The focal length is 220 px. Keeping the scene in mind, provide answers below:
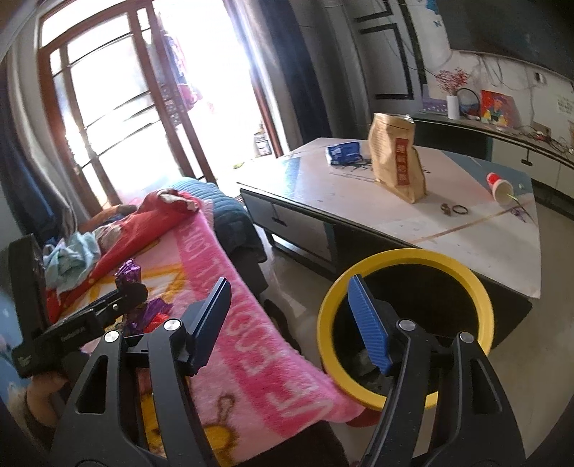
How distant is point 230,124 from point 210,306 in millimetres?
2712

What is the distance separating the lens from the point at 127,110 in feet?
3.824

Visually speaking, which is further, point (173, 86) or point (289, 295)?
point (173, 86)

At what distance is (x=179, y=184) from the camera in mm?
1274

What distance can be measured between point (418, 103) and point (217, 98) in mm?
2121

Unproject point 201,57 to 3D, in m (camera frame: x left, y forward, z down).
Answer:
(0.919, 1.705, -1.834)

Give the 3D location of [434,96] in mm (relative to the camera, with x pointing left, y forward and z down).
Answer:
(-1305, 1372, -1176)

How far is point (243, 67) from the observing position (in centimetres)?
157.9

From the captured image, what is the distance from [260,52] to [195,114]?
40.49 inches

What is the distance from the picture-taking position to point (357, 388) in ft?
0.671

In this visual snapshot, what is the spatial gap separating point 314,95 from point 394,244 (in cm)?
175.4

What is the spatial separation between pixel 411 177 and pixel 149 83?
5.818 ft

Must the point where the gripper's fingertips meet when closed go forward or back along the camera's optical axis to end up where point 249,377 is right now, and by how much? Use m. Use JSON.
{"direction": "forward", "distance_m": 0.076}

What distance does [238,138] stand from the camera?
8.994ft

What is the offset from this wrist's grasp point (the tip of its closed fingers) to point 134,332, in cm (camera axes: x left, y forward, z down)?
(13.7, 1.7, 5.5)

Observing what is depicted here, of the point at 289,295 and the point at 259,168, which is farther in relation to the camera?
the point at 259,168

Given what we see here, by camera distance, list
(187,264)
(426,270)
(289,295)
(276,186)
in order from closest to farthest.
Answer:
(426,270) < (187,264) < (276,186) < (289,295)

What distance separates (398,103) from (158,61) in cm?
220.0

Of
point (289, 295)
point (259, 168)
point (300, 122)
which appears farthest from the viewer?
point (300, 122)

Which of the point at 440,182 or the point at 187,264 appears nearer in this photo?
the point at 187,264

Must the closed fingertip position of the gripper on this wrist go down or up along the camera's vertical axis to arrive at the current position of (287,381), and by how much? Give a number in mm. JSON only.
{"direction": "down", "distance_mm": 124}

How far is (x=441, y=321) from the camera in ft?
1.084

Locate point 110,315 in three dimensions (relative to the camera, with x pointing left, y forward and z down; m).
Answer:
(0.137, 0.120, 0.067)

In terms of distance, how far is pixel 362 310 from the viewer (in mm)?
94

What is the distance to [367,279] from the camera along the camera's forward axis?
361 mm

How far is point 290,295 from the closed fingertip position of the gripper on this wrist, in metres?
0.930

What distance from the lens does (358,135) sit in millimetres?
2005
